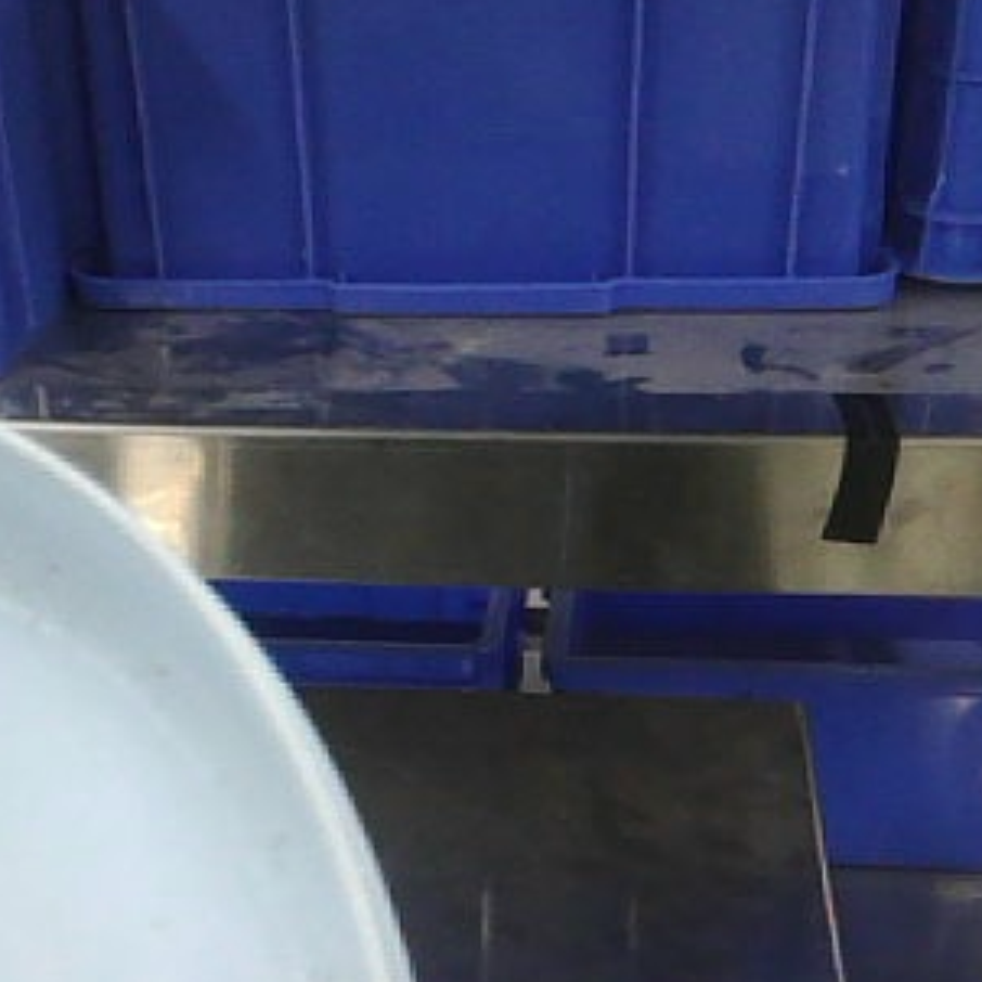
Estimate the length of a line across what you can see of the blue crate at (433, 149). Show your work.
Real span: about 32.7 cm
Opposite edges: (102, 149), (882, 149)
Apparent span = 882 - 102 = 780 px
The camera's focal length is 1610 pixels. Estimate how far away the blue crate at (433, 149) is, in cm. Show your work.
Depth = focal length * real span / apparent span = 1610 * 32.7 / 780 = 67.5 cm
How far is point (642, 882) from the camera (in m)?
0.505
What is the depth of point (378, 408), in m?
0.571
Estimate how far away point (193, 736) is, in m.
0.152
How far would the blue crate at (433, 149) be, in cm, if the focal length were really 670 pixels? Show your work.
Depth = focal length * real span / apparent span = 670 * 32.7 / 780 = 28.1 cm
